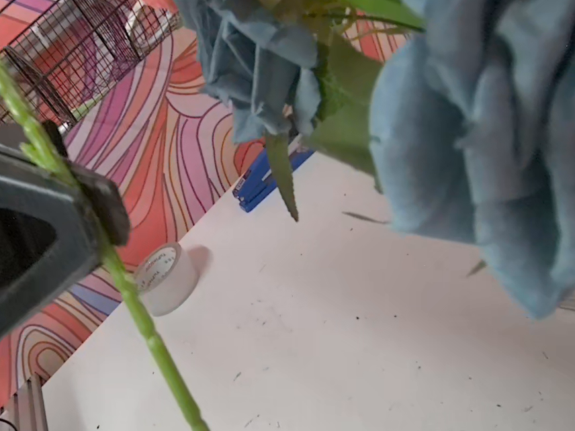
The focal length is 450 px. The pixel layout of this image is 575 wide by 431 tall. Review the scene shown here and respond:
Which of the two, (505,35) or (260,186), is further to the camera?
(260,186)

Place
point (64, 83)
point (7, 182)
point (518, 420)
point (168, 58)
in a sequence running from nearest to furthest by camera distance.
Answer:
point (7, 182) < point (518, 420) < point (64, 83) < point (168, 58)

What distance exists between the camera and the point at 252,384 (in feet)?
1.495

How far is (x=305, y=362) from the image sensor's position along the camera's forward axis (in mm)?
444

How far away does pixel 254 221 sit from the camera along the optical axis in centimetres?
68.6

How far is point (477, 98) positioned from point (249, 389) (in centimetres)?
41.8

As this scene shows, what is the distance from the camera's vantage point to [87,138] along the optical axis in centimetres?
69.1

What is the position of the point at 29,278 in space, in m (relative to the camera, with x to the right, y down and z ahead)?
(-0.091, 0.021, 0.143)

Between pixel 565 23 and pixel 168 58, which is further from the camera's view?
pixel 168 58

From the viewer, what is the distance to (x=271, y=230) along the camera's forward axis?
640 mm

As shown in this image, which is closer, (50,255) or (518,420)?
(50,255)

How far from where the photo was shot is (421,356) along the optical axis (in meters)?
0.395

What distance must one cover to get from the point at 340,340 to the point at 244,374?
0.108 meters

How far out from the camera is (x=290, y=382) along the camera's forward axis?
0.435m

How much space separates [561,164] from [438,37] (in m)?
0.030

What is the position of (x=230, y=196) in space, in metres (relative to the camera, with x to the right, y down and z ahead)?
(-0.108, -0.031, 0.792)

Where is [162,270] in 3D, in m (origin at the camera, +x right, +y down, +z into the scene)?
(-0.186, 0.075, 0.632)

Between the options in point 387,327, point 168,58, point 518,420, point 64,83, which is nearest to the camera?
point 518,420

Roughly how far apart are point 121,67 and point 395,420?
1.941 feet

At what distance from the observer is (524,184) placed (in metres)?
0.093

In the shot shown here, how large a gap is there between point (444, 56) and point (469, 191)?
3.0 centimetres

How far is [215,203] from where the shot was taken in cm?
85.1

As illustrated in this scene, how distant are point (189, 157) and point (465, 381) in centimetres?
57.7
